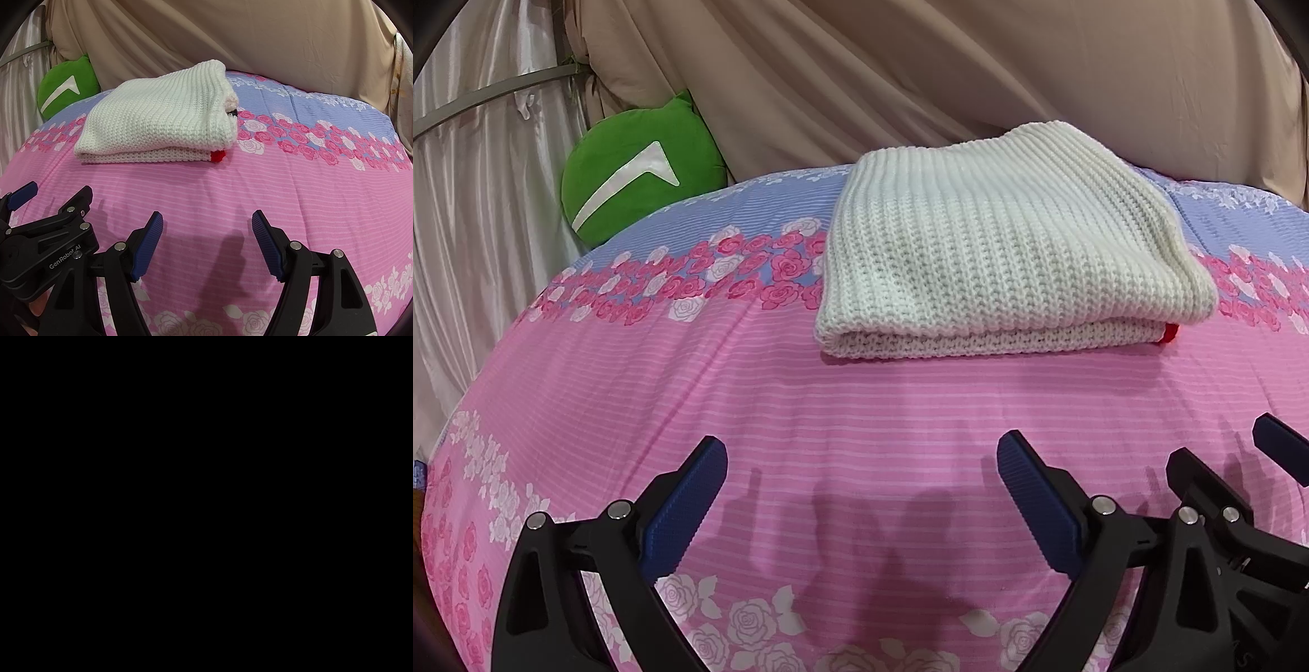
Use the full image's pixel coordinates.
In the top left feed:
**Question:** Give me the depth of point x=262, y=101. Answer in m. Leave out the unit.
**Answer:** 0.268

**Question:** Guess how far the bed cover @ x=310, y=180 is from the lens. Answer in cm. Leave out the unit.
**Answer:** 15.8

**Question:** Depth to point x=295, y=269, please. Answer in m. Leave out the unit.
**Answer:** 0.053

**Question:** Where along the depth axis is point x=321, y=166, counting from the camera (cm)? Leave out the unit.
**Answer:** 17.2

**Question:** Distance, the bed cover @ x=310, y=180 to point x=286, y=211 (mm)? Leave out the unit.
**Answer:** 56

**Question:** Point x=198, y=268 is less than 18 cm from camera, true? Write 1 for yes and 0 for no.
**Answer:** 1

